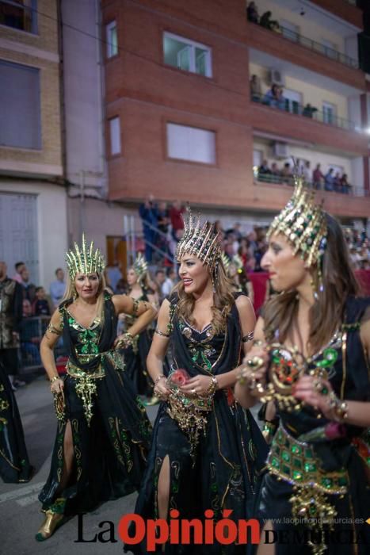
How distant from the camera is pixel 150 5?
1659 centimetres

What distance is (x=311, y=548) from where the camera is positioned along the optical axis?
2.26 metres

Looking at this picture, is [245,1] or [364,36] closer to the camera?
[245,1]

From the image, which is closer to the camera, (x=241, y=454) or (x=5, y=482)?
(x=241, y=454)

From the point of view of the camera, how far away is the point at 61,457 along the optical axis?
166 inches

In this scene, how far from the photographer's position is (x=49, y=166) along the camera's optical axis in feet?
48.7

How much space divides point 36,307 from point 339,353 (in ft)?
32.7

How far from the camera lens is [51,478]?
4.22m

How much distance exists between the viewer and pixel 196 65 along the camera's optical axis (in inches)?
741

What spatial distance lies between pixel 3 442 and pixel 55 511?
1306mm

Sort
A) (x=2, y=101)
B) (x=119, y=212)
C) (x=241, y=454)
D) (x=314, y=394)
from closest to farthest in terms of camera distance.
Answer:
(x=314, y=394) → (x=241, y=454) → (x=2, y=101) → (x=119, y=212)

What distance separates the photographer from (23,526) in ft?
13.4

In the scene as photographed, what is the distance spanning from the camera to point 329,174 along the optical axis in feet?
81.7

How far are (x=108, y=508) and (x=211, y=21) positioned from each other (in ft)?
61.8

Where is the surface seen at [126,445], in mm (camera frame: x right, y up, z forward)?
(-546, -1568, 4480)

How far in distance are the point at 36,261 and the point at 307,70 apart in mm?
16625

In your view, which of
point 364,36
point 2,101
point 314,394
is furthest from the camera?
point 364,36

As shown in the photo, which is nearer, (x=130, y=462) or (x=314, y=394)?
(x=314, y=394)

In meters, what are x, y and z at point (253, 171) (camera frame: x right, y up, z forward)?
(2.91, 4.51, 20.53)

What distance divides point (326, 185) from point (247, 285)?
15.6 meters

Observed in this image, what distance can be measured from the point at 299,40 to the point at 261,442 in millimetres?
24164

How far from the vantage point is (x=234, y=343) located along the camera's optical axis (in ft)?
11.6

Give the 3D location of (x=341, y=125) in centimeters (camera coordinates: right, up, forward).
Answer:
(884, 860, 2727)
